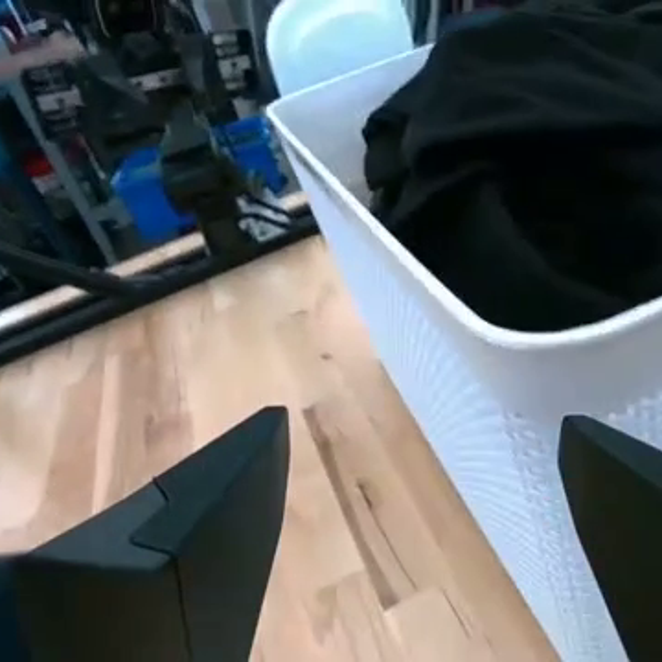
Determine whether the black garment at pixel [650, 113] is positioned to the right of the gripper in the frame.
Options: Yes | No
Yes
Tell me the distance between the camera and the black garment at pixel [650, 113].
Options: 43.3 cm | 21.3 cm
21.3 cm
